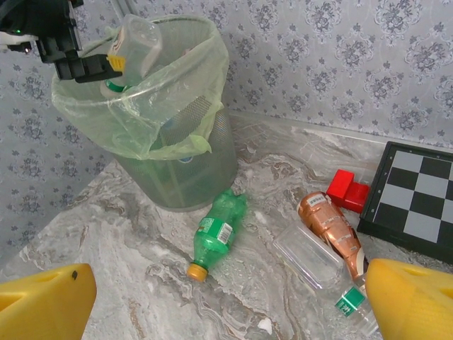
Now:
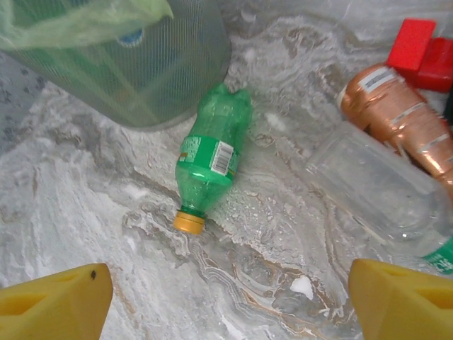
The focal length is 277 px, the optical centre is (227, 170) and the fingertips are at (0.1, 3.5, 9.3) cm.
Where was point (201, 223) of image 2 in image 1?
[205, 273]
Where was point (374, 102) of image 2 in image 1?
[314, 212]
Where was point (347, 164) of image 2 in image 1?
[295, 244]
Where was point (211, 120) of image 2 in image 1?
[221, 210]
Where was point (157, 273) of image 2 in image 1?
[166, 309]
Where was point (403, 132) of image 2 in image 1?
[328, 230]
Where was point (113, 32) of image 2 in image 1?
[179, 156]
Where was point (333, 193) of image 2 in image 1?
[285, 260]
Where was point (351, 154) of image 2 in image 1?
[297, 238]
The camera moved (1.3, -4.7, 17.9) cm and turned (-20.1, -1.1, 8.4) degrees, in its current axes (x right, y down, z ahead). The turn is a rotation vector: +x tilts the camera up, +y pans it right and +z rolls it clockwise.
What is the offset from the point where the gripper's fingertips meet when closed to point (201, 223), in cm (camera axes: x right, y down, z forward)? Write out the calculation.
Same point in image 1: (205, 273)
Lens distortion: small
With the camera's turn undone = (205, 273) rotated by (20.1, 1.1, -8.4) degrees = (219, 173)
Disparity in y = 173 - 223 = -50 px
Pixels from centre = 173 - 170 = 3 px
Depth = (focal length · move down - pixels from centre · move ahead) / disparity = (277 · (-4.7) - 3 · 17.9) / (-50) = (-1301.9 - 53.7) / (-50) = -1355.6 / (-50) = 27.1 cm
Right of the camera = (x - centre x) · depth / focal length = (201 - 227) · 27.1 / 277 = -2.5 cm
Down from the camera = (y - centre y) · depth / focal length = (223 - 170) · 27.1 / 277 = 5.2 cm
Offset = (right, down, depth) - fingertips = (-2.5, 5.2, 27.1) - (0.1, 3.5, 9.3) = (-2.6, 1.7, 17.8) cm
Between the fingers? no
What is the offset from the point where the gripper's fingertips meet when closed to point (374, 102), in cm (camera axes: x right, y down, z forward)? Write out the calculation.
Same point in image 1: (314, 212)
Lens distortion: small
With the camera's turn undone = (314, 212) rotated by (20.1, 1.1, -8.4) degrees = (320, 100)
Disparity in x = 320 - 374 = -54 px
Pixels from centre = 320 - 227 = 93 px
Depth = (focal length · move right - pixels from centre · move ahead) / disparity = (277 · 1.3 - 93 · 17.9) / (-54) = (360.1 - 1664.7) / (-54) = -1304.6 / (-54) = 24.2 cm
Right of the camera = (x - centre x) · depth / focal length = (374 - 227) · 24.2 / 277 = 12.8 cm
Down from the camera = (y - centre y) · depth / focal length = (102 - 170) · 24.2 / 277 = -5.9 cm
Offset = (right, down, depth) - fingertips = (12.8, -5.9, 24.2) - (0.1, 3.5, 9.3) = (12.7, -9.4, 14.9) cm
Between the fingers? no
